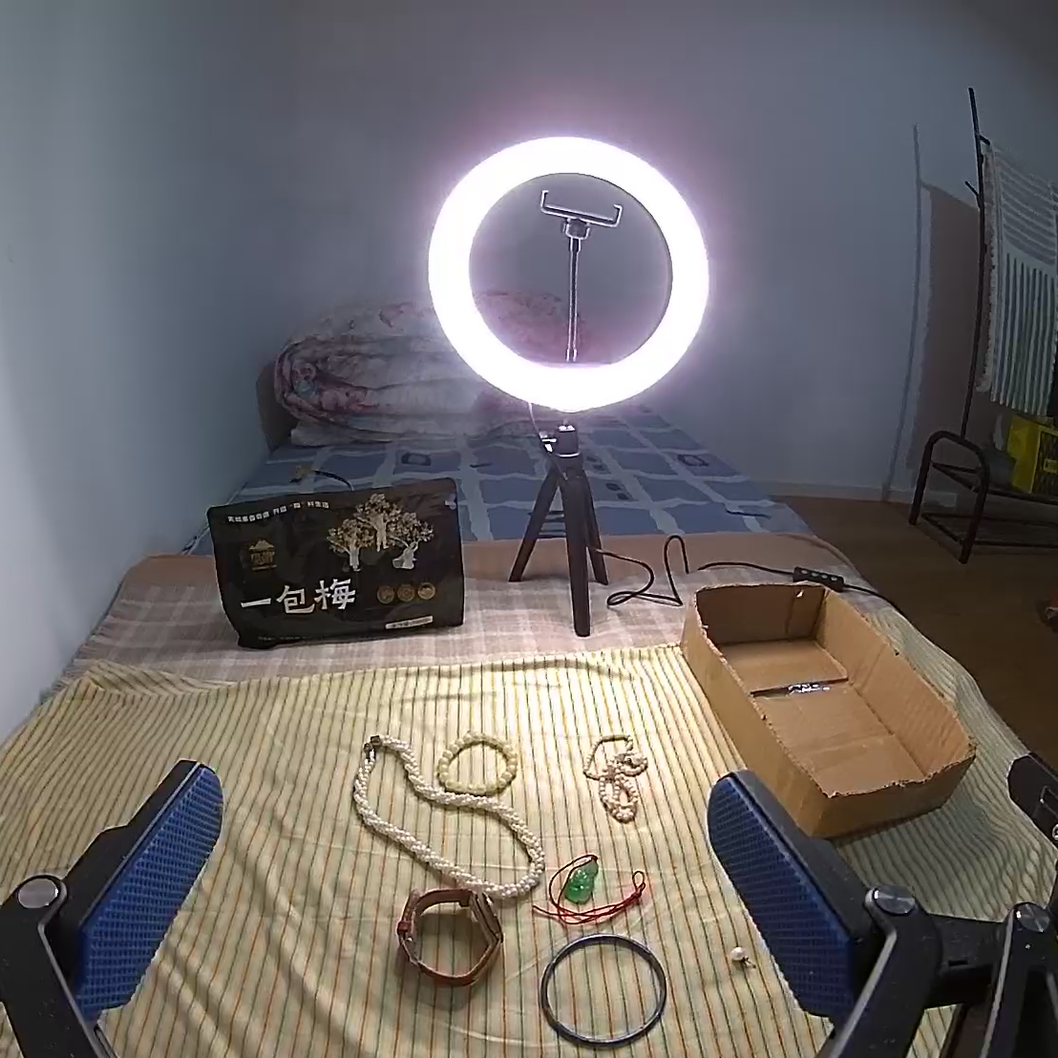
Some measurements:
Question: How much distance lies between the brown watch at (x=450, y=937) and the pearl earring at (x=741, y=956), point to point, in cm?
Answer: approx. 17.0 centimeters

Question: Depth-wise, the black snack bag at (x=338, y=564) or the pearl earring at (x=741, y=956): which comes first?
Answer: the pearl earring

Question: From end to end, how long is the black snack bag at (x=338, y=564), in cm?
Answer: approx. 23.3 centimeters

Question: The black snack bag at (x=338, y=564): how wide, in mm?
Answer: approx. 140 millimeters

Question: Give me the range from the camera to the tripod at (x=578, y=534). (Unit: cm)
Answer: approx. 56.5 centimeters

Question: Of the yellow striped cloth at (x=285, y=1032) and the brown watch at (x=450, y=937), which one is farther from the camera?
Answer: the brown watch

